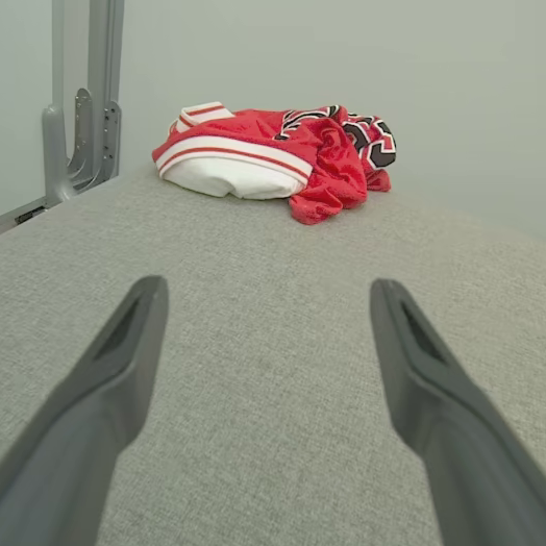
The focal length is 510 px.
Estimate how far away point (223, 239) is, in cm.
36.6
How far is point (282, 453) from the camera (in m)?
0.23
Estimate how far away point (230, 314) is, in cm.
29.7
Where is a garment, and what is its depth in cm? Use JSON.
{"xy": [311, 156], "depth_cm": 43.4}
